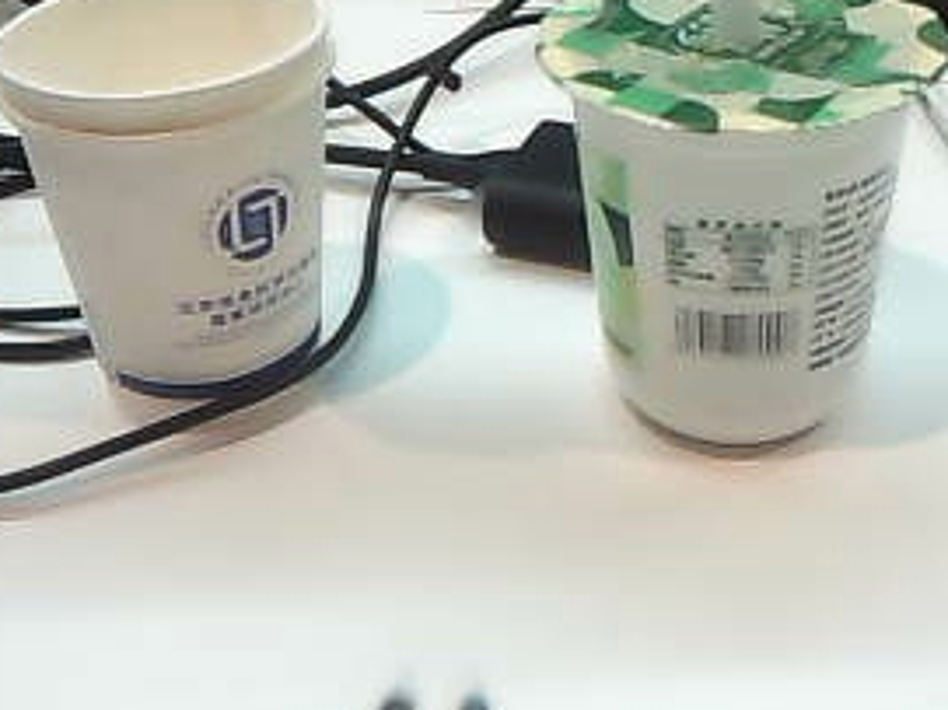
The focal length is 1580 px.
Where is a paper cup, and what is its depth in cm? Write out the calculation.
Pixel: (208, 295)
Edge pixels: (53, 229), (321, 127)
Apparent size = √((321 - 53)² + (229 - 127)²) = 287 px
Real size ≈ 6.5 cm
Depth = focal length × real size / apparent size = 1580 × 6.5 / 287 = 35.8 cm
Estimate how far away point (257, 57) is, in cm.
38.3
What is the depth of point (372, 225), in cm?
45.9
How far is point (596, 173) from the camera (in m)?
0.350
